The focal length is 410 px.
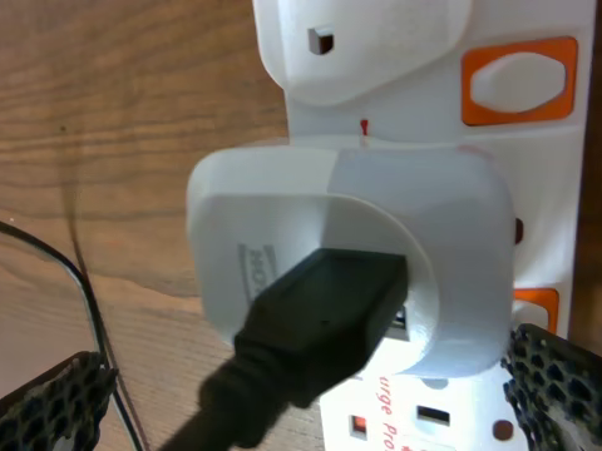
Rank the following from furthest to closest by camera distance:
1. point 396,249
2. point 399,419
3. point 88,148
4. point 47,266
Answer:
point 47,266 → point 88,148 → point 399,419 → point 396,249

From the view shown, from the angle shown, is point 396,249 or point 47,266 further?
point 47,266

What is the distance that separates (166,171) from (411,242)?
12.2 centimetres

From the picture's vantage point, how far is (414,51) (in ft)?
0.276

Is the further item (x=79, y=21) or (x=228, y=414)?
(x=79, y=21)

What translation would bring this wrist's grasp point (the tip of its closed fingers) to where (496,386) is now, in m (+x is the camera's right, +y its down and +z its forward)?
(0.052, 0.006, 0.008)

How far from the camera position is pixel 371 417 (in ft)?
0.396

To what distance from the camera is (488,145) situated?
87mm

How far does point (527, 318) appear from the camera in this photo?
0.321 ft

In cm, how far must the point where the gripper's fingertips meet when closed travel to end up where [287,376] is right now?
5.6

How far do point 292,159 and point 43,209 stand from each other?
0.188 m

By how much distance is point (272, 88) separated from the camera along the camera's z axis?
0.130 m

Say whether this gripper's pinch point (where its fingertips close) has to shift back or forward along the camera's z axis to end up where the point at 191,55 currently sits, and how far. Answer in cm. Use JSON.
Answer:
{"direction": "forward", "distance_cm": 4.5}

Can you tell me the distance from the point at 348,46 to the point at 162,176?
101 millimetres

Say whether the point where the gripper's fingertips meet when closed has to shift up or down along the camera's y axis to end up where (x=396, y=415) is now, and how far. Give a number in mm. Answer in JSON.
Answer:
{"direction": "down", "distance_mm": 19}

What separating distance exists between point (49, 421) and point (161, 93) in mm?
115

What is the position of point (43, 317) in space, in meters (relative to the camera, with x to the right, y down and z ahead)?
(-0.158, 0.057, 0.244)

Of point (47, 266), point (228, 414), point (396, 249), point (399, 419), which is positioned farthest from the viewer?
point (47, 266)

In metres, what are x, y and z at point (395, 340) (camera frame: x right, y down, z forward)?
(0.016, 0.020, 0.071)

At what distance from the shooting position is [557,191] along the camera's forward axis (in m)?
0.087

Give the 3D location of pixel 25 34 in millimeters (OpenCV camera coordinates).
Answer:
(-121, -84, 173)

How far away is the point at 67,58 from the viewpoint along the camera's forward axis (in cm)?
16.7

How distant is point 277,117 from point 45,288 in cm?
18.8

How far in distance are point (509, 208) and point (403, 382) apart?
0.063 m

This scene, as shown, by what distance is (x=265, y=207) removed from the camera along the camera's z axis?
77 millimetres

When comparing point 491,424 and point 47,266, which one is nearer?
point 491,424

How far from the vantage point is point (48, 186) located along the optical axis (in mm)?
200
